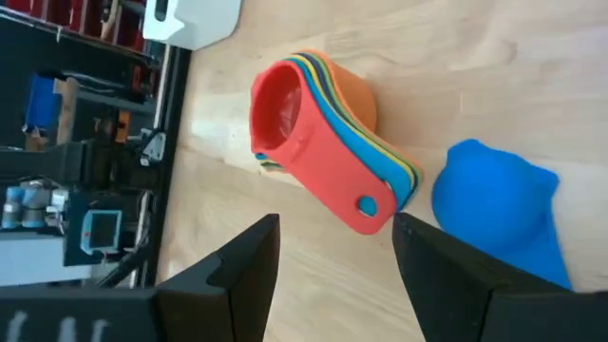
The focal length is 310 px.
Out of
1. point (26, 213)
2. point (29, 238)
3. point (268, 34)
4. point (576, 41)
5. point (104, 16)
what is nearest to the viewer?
point (576, 41)

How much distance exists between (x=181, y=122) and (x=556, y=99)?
1.771 feet

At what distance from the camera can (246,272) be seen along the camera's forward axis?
6.7 centimetres

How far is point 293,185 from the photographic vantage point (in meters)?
0.288

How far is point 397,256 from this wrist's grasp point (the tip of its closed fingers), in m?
0.023

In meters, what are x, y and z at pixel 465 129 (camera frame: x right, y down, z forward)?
(0.091, -0.025, 0.173)

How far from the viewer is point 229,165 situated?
392mm

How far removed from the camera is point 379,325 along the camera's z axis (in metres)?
0.202

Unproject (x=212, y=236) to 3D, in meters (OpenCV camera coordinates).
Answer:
(-0.124, 0.084, 0.410)

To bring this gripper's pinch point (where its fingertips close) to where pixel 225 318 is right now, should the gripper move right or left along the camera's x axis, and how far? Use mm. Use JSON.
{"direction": "left", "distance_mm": 25}

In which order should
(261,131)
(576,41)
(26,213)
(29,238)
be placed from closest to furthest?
(576,41) < (261,131) < (26,213) < (29,238)

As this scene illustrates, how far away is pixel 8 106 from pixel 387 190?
15.326 feet

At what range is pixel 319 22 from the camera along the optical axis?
284mm

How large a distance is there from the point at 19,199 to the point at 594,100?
9.252 ft

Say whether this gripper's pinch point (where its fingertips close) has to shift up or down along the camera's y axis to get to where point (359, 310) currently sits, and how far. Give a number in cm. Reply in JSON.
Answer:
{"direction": "down", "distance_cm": 7.8}

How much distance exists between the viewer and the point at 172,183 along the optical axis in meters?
0.559

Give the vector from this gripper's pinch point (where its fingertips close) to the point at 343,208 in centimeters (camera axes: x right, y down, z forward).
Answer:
(0.9, -0.1, 4.7)

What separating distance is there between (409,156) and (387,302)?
0.096 meters

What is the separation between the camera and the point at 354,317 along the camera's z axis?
21.8 cm

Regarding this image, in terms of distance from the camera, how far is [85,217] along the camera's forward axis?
7.113ft

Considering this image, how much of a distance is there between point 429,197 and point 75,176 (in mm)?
510

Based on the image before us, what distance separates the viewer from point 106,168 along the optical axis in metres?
0.498

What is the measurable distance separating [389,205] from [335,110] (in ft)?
0.192

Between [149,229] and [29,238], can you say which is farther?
[29,238]

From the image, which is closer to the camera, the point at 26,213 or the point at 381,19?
the point at 381,19

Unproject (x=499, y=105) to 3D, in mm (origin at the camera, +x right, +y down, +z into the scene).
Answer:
(102, -36, 161)
